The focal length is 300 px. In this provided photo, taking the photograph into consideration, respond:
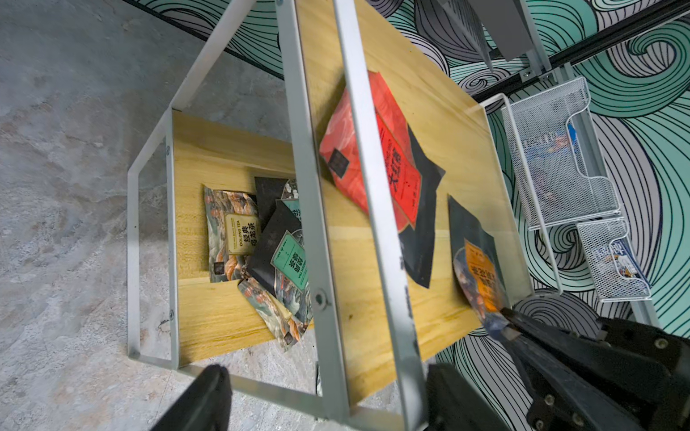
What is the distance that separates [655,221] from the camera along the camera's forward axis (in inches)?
24.14

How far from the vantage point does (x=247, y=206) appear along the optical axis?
28.7cm

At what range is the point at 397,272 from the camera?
0.325 ft

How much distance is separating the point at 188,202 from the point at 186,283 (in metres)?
0.06

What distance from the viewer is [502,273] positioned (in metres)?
0.27

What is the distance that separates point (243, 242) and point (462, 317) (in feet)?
0.61

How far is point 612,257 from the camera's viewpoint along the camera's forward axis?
583 mm

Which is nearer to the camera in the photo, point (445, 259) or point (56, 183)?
point (445, 259)

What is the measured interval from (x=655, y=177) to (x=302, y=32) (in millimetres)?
785

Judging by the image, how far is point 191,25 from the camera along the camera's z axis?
48.3cm

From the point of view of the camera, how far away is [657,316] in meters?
0.61

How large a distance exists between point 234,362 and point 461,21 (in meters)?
0.53

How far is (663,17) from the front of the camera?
23.95 inches

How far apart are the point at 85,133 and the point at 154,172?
8.0 centimetres

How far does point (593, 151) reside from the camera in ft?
2.07

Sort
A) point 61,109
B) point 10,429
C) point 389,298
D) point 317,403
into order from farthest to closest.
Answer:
point 61,109, point 10,429, point 317,403, point 389,298

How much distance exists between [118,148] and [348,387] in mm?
402

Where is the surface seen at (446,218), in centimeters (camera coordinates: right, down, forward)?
(6.9, 0.2, 21.3)

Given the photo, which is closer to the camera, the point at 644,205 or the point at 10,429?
the point at 10,429

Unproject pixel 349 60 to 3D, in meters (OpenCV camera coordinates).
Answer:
(0.001, -0.053, 0.108)

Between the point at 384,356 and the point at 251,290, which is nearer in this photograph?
the point at 384,356

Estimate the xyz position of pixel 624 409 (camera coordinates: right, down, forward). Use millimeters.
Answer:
(167, 108, 192)

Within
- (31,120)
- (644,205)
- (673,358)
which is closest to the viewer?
(673,358)
